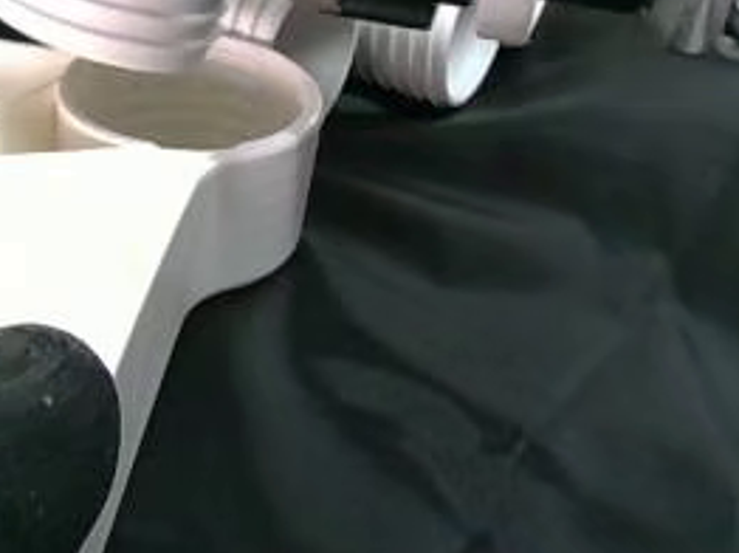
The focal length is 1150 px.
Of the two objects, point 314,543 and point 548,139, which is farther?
point 548,139

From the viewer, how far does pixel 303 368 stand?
20.8cm

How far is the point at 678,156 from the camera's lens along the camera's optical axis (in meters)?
0.283

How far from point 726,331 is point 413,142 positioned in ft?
0.301

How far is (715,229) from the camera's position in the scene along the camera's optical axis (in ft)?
0.845

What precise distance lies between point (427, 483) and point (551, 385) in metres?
0.035

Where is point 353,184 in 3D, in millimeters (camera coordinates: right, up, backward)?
(-4, 21, -264)

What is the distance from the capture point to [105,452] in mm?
97

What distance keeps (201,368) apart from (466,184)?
90mm

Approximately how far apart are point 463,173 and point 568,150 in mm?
30

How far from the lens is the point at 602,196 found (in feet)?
0.873

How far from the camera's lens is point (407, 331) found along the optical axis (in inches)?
8.68

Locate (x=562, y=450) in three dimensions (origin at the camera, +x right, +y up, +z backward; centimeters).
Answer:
(3.3, -3.0, -19.6)

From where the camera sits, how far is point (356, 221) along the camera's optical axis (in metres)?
0.252

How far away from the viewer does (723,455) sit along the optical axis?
7.83 inches

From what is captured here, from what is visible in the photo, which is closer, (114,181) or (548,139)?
(114,181)

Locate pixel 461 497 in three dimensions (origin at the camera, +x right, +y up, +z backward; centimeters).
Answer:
(1.5, -3.6, -18.6)

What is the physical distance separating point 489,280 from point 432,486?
0.061 m

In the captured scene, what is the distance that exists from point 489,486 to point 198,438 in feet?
0.160

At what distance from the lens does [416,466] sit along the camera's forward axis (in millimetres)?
190
